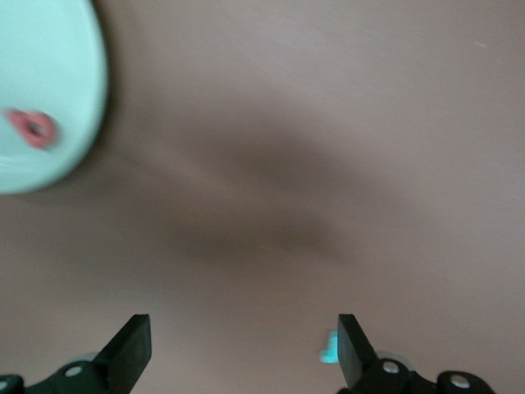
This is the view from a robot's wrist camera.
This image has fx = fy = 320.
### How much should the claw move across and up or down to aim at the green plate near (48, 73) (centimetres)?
Left by 14.5 cm; up by 14.7 cm

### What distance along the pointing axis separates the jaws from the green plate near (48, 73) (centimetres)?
7.5 cm

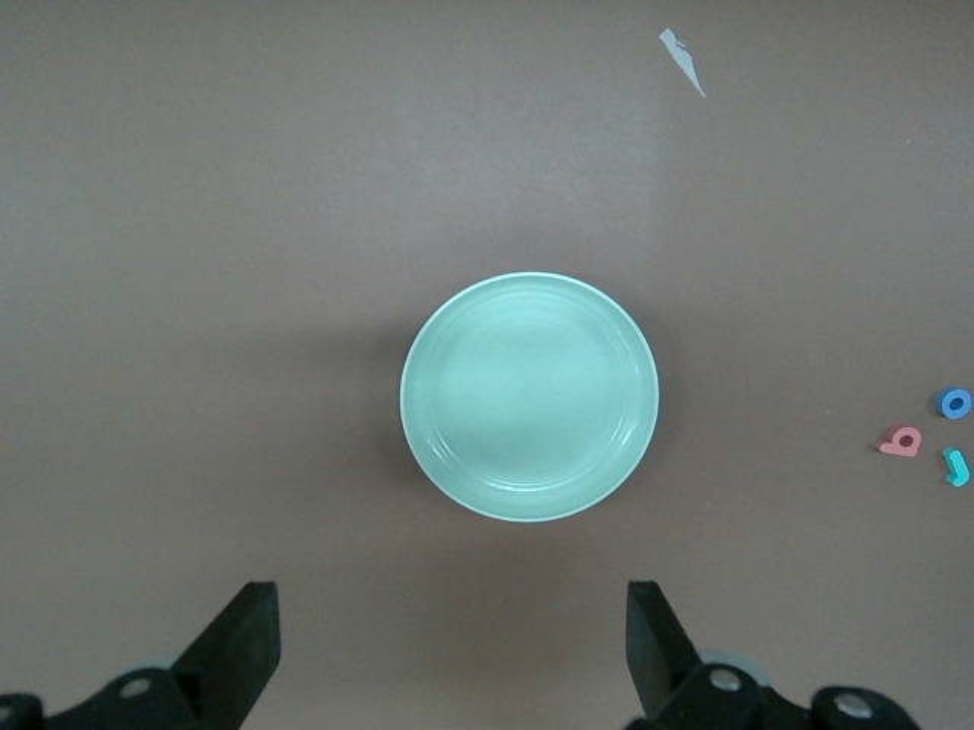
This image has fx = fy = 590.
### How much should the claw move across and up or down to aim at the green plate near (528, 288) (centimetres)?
Right by 3.8 cm; up by 10.0 cm

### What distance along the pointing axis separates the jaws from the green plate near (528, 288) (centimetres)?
29.0 cm

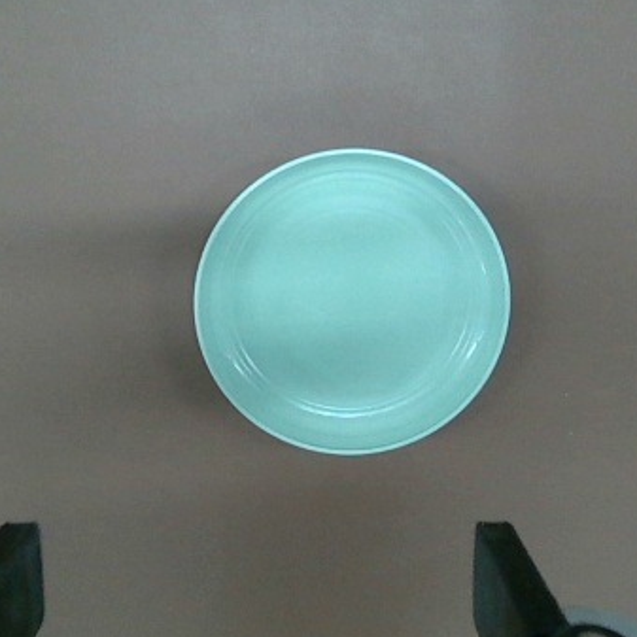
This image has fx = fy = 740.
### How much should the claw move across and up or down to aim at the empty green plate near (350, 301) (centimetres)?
Right by 3.9 cm; up by 0.9 cm

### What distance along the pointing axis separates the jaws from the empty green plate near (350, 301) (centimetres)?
31.6 cm

